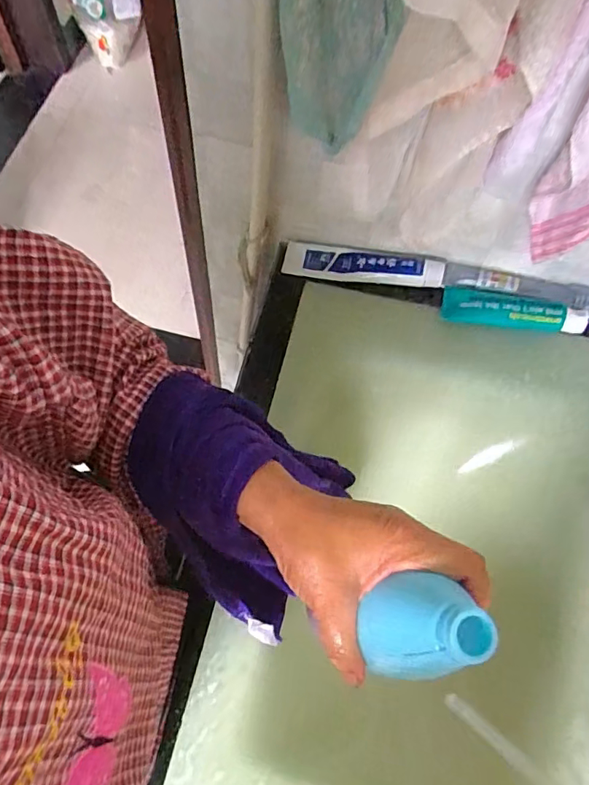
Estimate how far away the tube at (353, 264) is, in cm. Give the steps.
Edge pixels: (283, 257), (444, 277)
True size: about 22.3 cm
Size in pixels = sqrt((444 - 283)^2 + (277 - 257)^2) = 162 px
Focal length: about 510 px
Distance = focal length * true size / size in pixels = 510 * 22.3 / 162 = 70.2 cm
